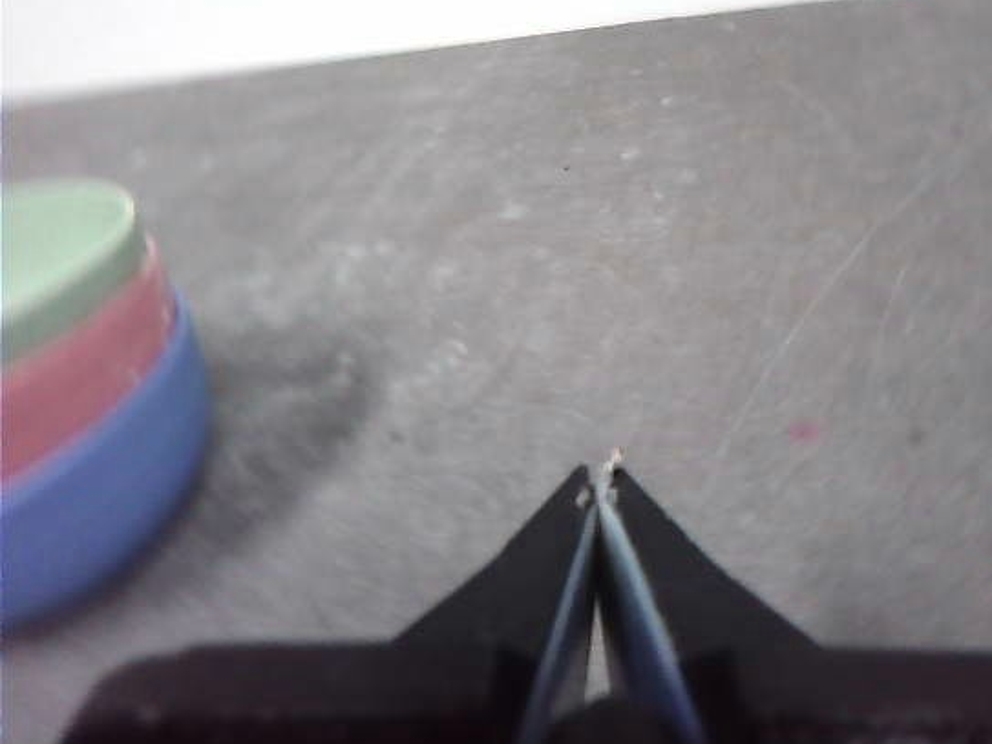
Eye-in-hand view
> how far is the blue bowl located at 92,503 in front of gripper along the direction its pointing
around 122 mm
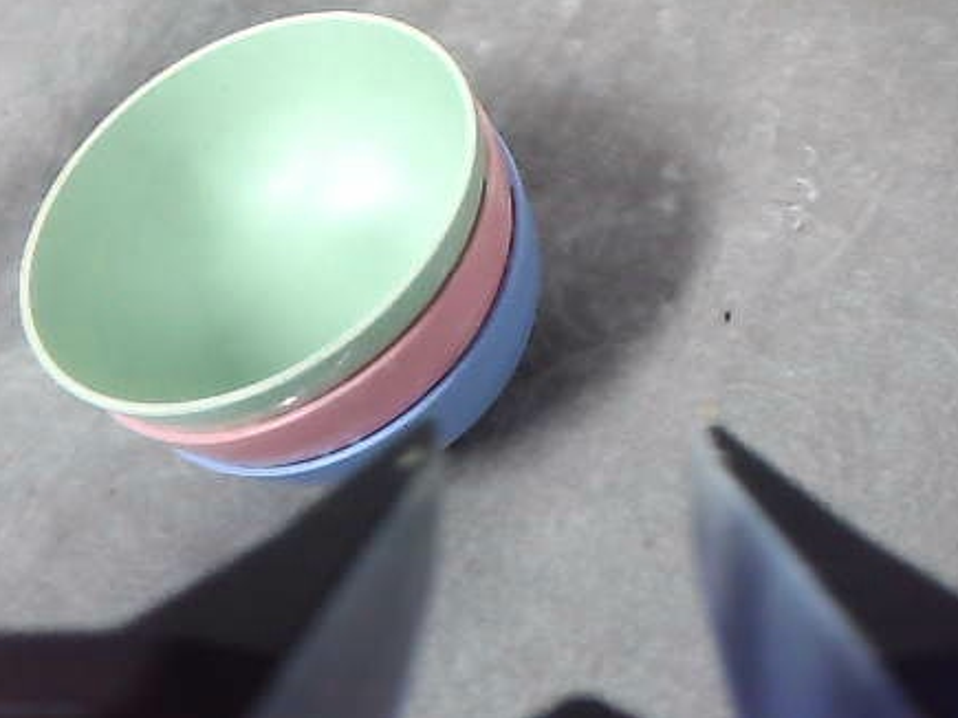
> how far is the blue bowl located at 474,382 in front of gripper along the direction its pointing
around 161 mm
